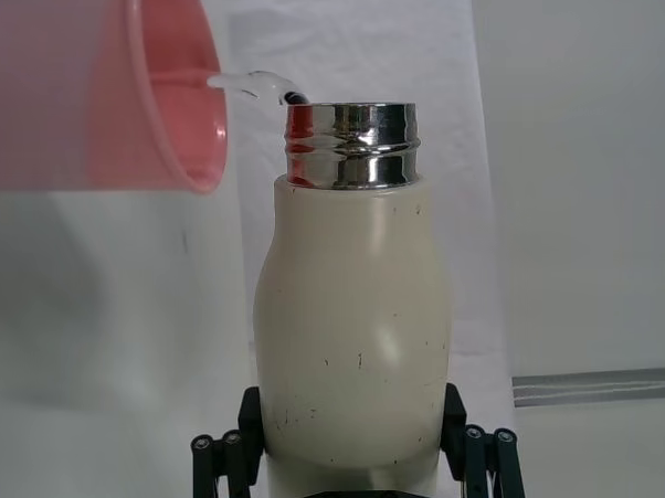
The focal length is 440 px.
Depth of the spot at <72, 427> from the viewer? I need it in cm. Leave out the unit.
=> 18.6
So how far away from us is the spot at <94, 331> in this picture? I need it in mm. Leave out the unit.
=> 209
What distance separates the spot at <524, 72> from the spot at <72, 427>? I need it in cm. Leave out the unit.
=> 84.1
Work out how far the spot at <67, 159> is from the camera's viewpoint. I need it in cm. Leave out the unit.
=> 11.5
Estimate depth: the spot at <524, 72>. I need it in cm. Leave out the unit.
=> 77.5
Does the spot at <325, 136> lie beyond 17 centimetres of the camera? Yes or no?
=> no
